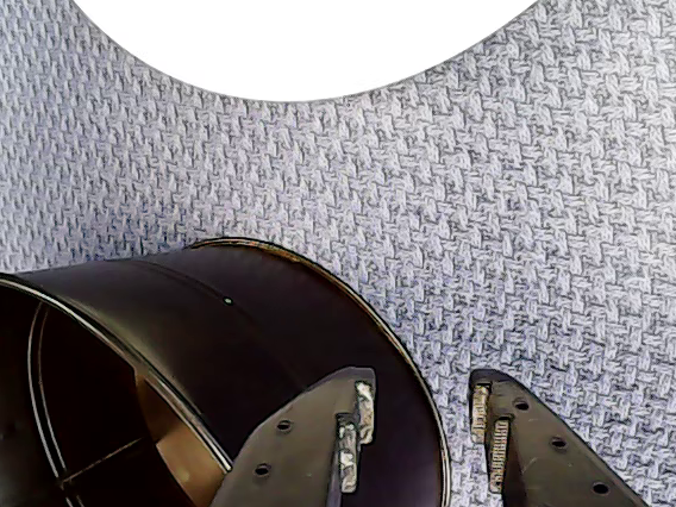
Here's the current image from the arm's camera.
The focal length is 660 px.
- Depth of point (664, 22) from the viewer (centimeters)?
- 13.8 centimeters
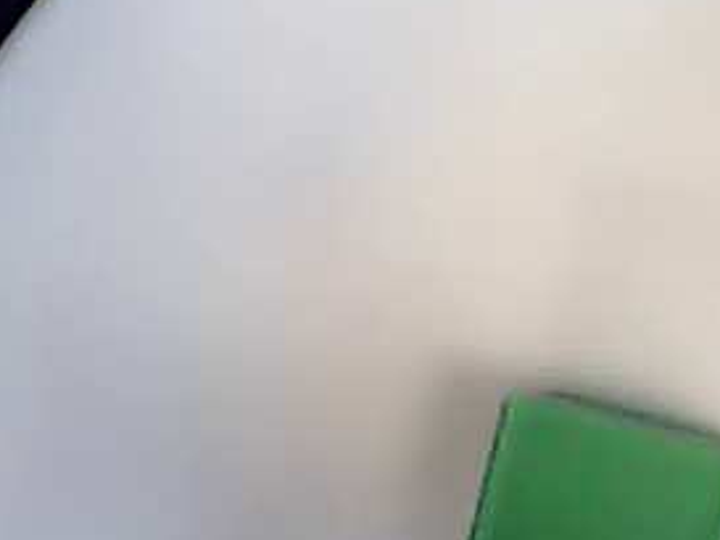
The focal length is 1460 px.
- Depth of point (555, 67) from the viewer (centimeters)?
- 13.5 centimeters
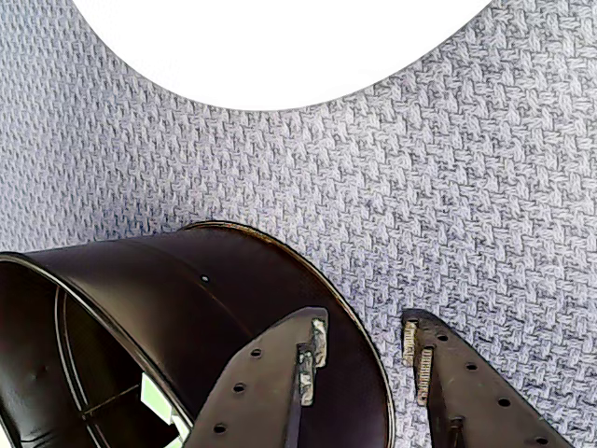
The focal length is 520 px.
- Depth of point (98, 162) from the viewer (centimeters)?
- 26.4 centimeters
